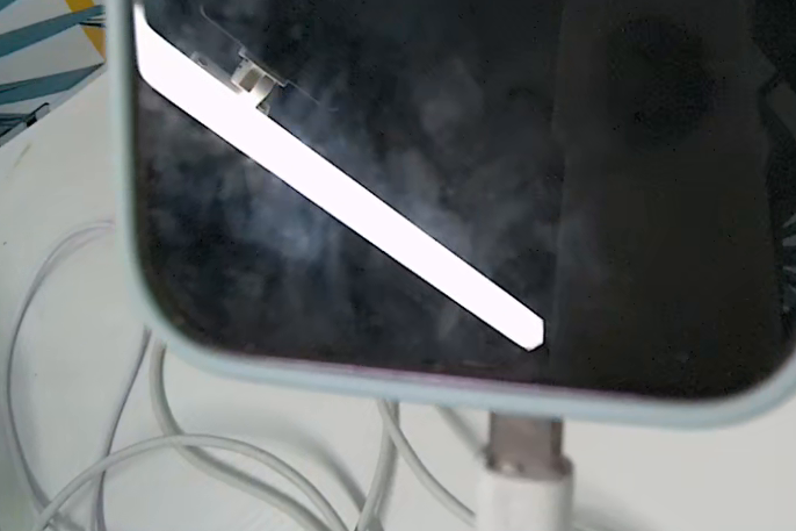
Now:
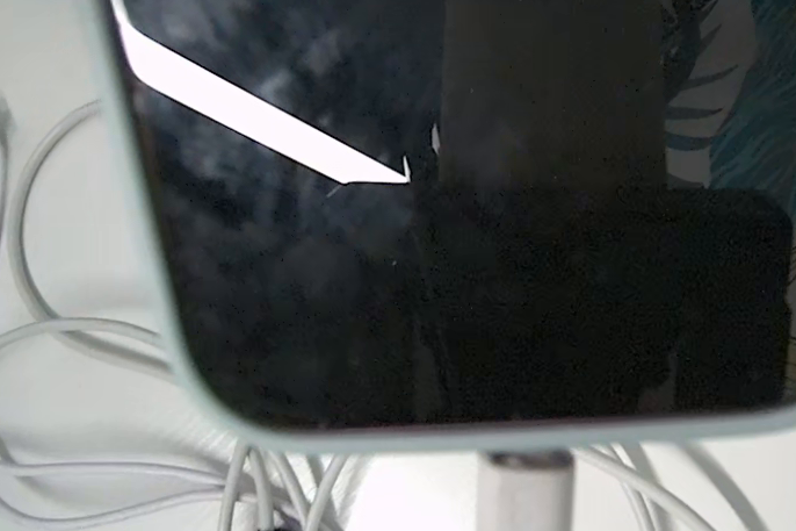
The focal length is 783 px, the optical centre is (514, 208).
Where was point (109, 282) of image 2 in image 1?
[236, 408]
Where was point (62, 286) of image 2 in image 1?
[192, 408]
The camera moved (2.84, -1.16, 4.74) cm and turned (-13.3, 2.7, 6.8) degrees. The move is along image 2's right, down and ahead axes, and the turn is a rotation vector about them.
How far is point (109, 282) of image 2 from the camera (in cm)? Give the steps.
Same point in image 1: (236, 408)
Lens distortion: small, but non-square pixels can throw off triangulation
Depth by eye ≈ 33.7 cm
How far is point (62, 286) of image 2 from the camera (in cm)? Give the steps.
Same point in image 1: (192, 408)
Lens distortion: small, but non-square pixels can throw off triangulation
Depth by eye ≈ 34.3 cm
